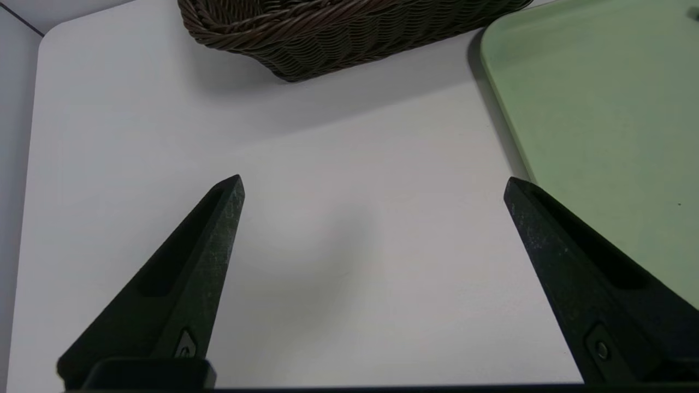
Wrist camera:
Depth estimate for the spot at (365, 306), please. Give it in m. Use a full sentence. The distance between the lens and the spot at (365, 306) is 0.249 m.
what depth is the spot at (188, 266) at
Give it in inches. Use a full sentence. In camera coordinates, the spot at (188, 266) has a depth of 3.1 in.
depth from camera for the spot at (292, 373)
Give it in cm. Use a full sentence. From the lens, the spot at (292, 373) is about 24.3 cm away.
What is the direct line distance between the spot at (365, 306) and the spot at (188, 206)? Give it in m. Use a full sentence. The direct distance between the spot at (365, 306) and the spot at (188, 206) works out to 0.170 m.
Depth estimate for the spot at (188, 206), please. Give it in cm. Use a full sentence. Seen from the camera, the spot at (188, 206) lies at a depth of 29.6 cm.
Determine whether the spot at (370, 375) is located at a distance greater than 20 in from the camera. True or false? false
